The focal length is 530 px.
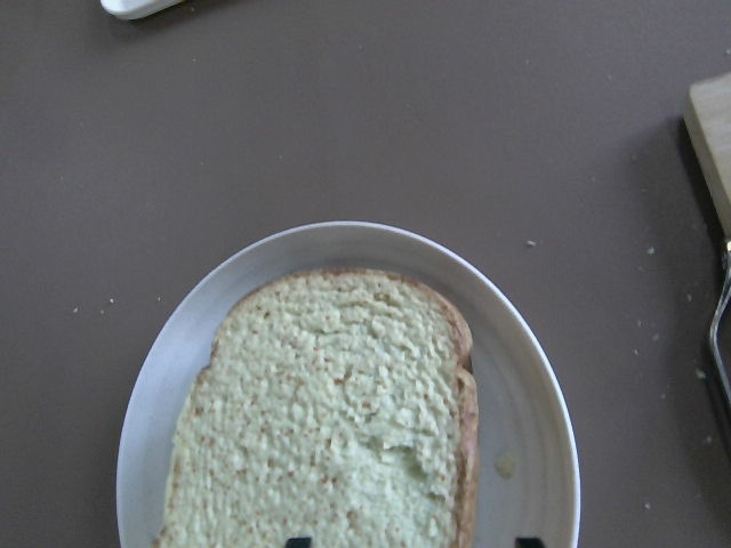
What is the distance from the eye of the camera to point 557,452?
0.19 meters

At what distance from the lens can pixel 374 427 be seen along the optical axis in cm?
19.4

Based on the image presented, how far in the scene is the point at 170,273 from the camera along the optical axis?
0.30m

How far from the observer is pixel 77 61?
383 millimetres

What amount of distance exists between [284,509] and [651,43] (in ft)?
0.81

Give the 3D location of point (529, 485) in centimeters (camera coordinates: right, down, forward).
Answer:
(6.2, 8.1, 20.1)

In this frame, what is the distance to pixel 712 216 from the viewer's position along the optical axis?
206 mm

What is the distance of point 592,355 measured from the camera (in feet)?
0.69

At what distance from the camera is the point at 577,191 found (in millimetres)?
228

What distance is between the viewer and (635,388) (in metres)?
0.20

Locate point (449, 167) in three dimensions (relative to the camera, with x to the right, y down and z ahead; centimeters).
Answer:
(4.0, -5.0, 25.4)

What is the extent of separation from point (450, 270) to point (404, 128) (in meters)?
0.09

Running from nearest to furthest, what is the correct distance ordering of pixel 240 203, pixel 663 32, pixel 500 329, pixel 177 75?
pixel 500 329, pixel 663 32, pixel 240 203, pixel 177 75

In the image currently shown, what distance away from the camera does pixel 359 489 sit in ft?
0.62

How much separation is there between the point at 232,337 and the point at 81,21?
1.041 feet

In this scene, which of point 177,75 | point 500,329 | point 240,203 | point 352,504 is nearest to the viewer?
point 352,504

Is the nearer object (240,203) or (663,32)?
(663,32)

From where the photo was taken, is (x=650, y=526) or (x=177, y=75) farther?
(x=177, y=75)

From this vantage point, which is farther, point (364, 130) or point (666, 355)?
point (364, 130)

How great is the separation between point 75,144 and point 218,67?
0.12m

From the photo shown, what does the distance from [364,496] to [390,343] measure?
56mm

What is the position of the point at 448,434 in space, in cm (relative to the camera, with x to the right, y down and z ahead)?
(2.9, 5.8, 19.0)

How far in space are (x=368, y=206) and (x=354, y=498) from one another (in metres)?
0.14
